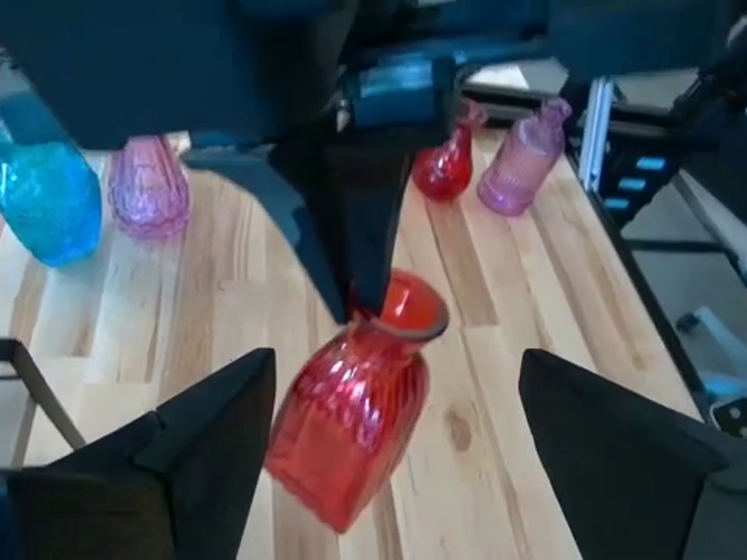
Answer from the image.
Input: What gripper opening do I need for the red vase at (350, 409)? Reply in plain English.
Output: Just about 0.048 meters.
Input: distance from camera to the blue vase at (39, 178)? Reply in plain English.
Output: About 0.351 meters.
Input: Distance from camera: which is greater, the slim pink vase at (150, 189) or the red vase at (350, 409)? Reply in plain English.
Output: The slim pink vase lies farther out.
Input: Distance from the slim pink vase at (150, 189) to the red vase at (350, 409)? Reply in plain English.
Output: It's about 0.322 meters.
